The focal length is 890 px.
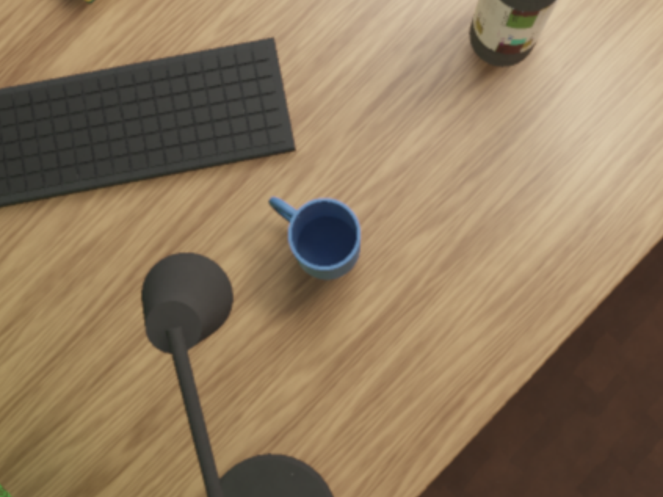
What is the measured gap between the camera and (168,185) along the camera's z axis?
0.990 m

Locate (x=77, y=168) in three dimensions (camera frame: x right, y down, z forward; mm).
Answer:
(-276, -86, 982)

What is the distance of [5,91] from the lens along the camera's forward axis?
99.7cm

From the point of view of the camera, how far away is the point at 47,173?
0.979m

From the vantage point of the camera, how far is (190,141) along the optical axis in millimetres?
979

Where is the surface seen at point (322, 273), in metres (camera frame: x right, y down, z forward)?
(-0.009, 0.026, 0.915)

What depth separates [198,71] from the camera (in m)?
0.990

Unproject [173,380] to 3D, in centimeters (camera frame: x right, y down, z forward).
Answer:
(-17.0, 14.2, 95.8)

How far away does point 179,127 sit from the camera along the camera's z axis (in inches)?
38.77

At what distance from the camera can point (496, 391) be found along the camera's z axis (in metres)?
0.945

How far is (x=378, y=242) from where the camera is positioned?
0.973 meters

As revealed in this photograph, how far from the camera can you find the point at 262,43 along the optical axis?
3.268ft
